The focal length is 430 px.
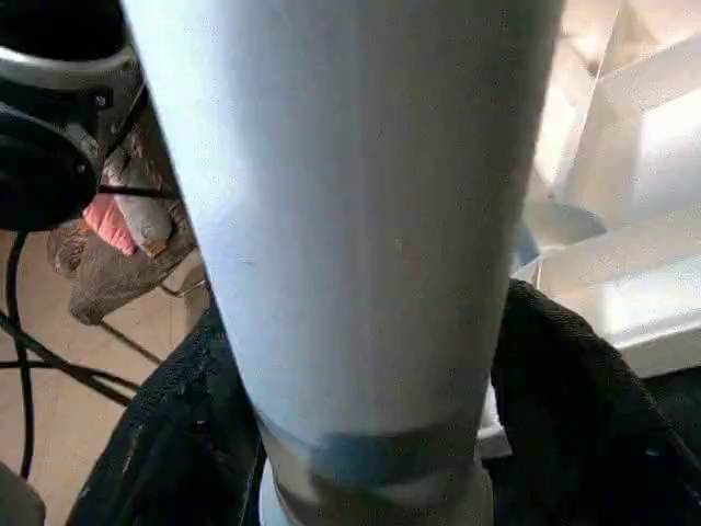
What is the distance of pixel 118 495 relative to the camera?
54mm

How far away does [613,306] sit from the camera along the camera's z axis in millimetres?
184

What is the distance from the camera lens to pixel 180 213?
0.723m

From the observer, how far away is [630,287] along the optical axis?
18.5 centimetres

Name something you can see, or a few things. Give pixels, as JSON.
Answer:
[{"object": "tube", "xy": [360, 220]}]
